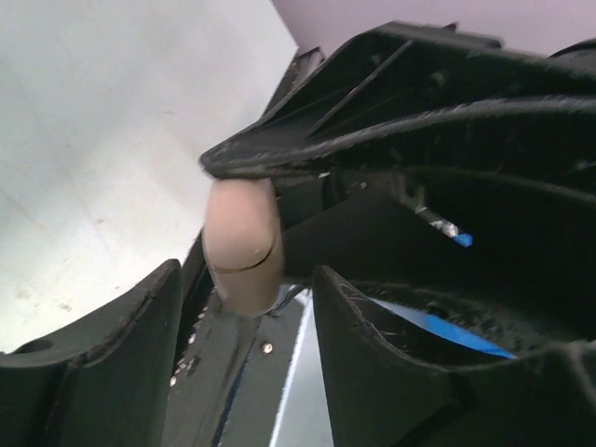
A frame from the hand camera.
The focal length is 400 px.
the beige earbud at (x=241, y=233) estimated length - 1.8in
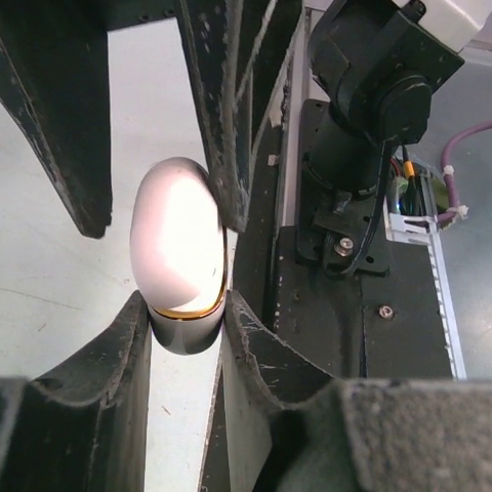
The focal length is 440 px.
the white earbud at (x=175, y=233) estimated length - 2.2in
